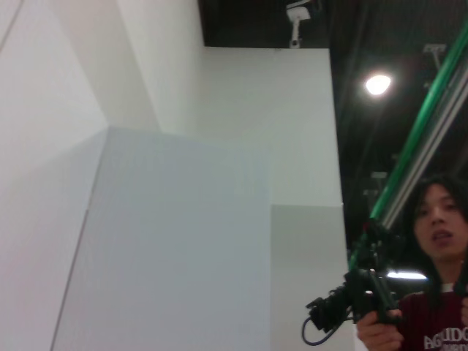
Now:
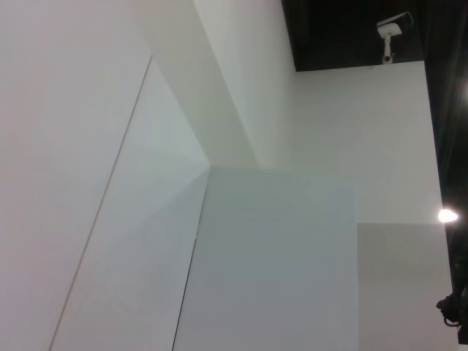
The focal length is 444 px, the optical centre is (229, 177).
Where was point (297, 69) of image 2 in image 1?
[206, 43]
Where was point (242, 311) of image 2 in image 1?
[141, 293]
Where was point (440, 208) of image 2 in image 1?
[339, 192]
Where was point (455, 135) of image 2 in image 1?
[348, 128]
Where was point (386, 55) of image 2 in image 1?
[294, 39]
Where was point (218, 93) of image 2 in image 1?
[121, 45]
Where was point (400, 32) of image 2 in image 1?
[308, 17]
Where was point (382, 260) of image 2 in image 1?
[284, 242]
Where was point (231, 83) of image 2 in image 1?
[136, 39]
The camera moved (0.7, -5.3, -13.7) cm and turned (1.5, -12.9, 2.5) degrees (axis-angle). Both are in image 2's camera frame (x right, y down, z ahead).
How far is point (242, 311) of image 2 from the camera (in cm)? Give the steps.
Same point in image 1: (141, 293)
Lens distortion: small
Without the rotation = (141, 293) rotated by (-1.5, 12.9, -2.5) degrees = (247, 305)
Shift in y = 305 - 311 = -6 px, too small to triangulate
Depth by eye ≈ 98.8 cm
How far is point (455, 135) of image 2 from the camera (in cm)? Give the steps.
Same point in image 1: (348, 128)
Lens distortion: small
Without the rotation = (348, 128) rotated by (-1.5, 12.9, -2.5) degrees = (461, 128)
Shift in y = 128 - 135 = -7 px, too small to triangulate
Depth by eye ≈ 404.8 cm
